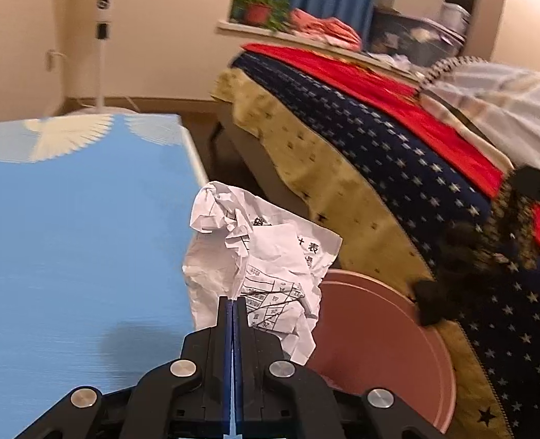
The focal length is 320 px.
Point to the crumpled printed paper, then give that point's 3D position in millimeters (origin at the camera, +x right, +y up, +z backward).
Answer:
(259, 262), at (-5, -20, -151)

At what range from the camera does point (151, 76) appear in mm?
1364

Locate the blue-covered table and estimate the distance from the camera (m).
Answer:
(1, 251), 0.226 m

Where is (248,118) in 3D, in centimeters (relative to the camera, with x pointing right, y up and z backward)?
(-5.6, 28.1, -85.2)

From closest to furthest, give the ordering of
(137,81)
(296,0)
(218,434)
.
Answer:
(218,434) → (137,81) → (296,0)

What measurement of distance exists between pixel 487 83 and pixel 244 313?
68.8 cm

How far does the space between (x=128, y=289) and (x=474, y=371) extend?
15.00 inches

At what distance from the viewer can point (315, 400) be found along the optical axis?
66 millimetres

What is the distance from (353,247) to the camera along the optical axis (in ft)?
1.607

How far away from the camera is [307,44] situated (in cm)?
155.0

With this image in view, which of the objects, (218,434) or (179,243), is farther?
(179,243)

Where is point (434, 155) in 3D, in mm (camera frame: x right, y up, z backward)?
(223, 85, -382)

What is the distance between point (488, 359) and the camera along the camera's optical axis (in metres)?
0.271

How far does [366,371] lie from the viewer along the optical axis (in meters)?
0.413

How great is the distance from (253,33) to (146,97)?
25.00 inches

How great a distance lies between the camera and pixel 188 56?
1.380 m

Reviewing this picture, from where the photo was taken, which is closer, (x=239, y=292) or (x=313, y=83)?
(x=239, y=292)

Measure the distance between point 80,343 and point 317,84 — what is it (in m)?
0.610

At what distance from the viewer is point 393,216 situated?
421mm
